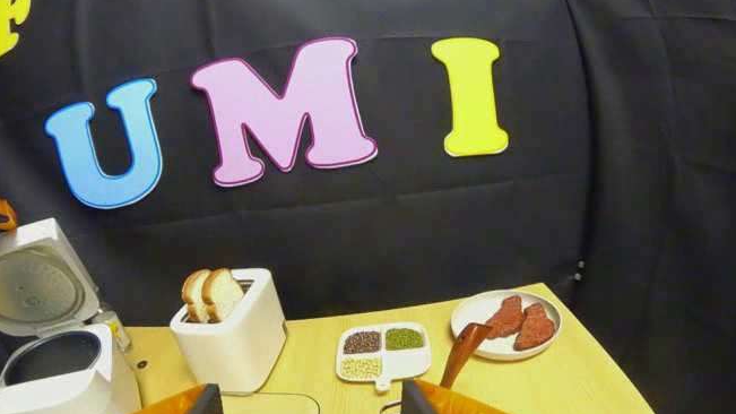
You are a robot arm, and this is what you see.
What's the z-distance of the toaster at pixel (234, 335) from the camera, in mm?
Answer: Around 463 mm
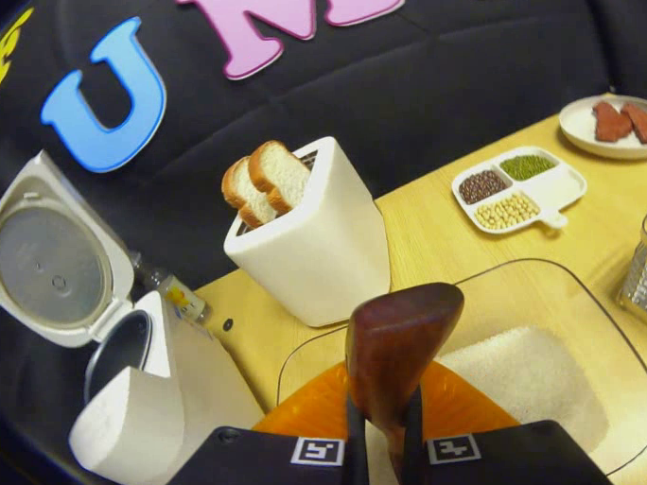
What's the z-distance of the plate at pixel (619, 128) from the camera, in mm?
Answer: Around 242 mm
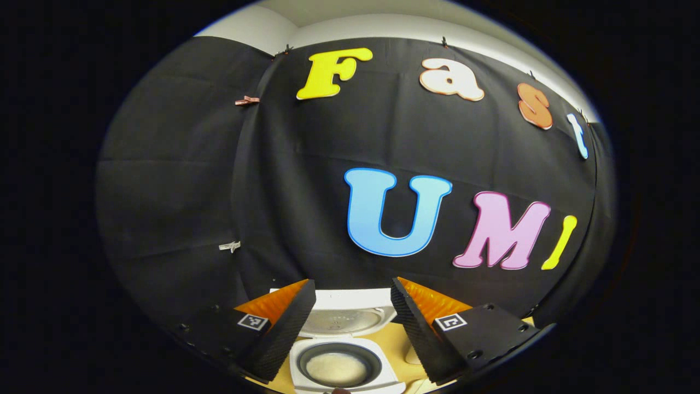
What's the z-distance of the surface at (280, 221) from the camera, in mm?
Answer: Around 629 mm
